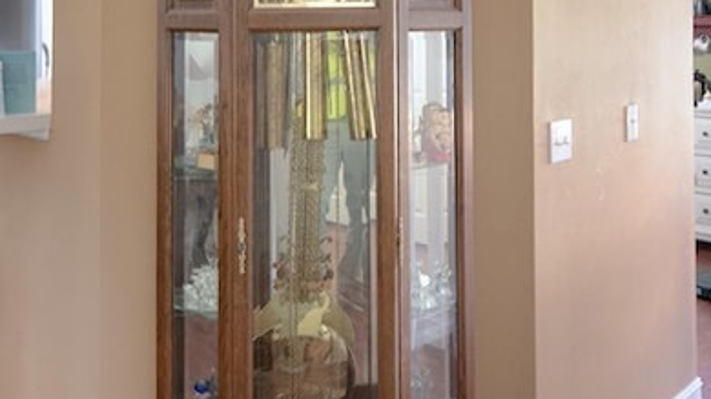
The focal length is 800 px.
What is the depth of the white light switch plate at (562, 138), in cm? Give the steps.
Edges: (561, 118), (561, 163)
True size ≈ 12.4 cm
Size in the image = 163 − 118 = 45 px
Distance from the camera = focal length × true size ÷ size in the image = 800 × 12.4 ÷ 45 = 220.4 cm
